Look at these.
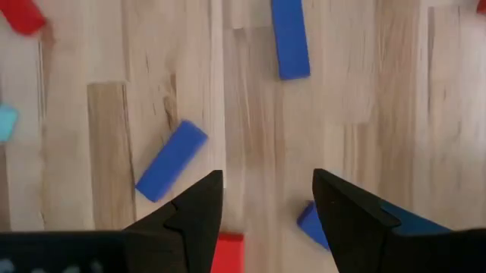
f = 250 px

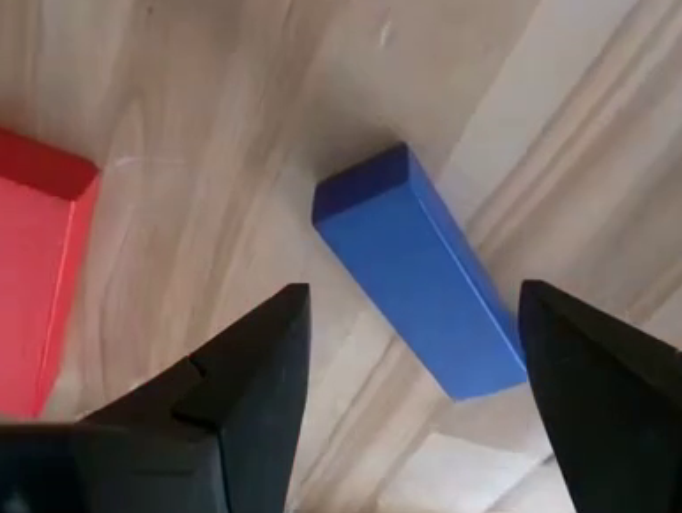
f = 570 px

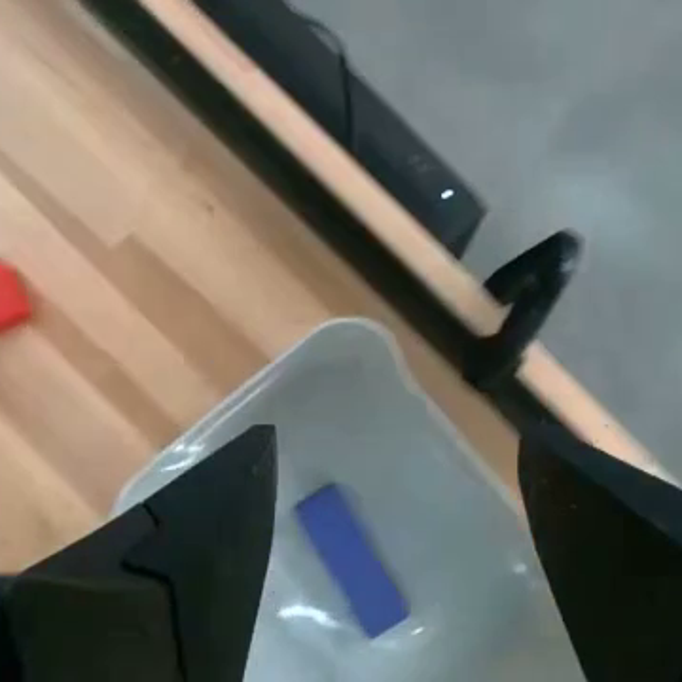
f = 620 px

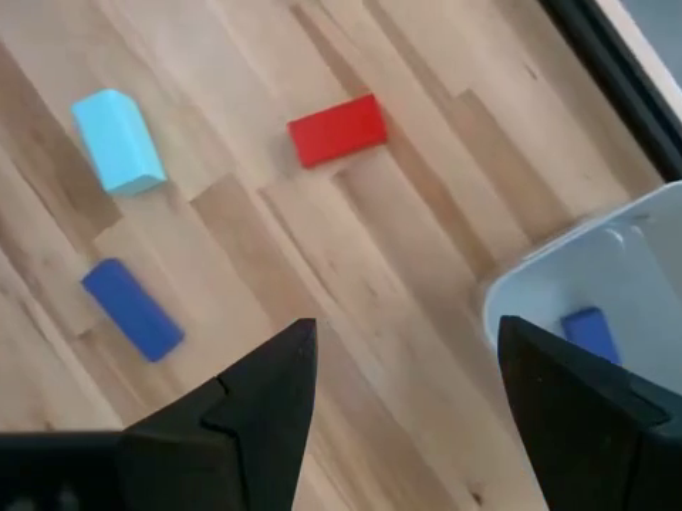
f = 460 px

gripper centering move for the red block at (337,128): 3.2 cm to the left, 2.8 cm up
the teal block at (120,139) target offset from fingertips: 17.1 cm to the left, 2.3 cm up, 20.5 cm forward
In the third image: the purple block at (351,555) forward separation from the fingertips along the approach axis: 15.9 cm
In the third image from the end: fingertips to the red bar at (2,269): 9.9 cm
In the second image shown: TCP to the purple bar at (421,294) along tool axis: 2.3 cm
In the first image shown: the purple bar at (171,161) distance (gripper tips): 13.3 cm
